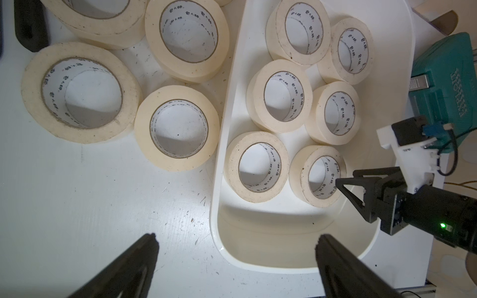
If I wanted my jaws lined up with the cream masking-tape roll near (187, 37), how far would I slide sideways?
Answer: About 8.0 centimeters left, I think.
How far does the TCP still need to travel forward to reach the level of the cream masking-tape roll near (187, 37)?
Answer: About 25.3 centimeters, forward only.
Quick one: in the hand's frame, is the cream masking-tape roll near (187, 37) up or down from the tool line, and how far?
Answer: The gripper should go 11.5 centimeters up.
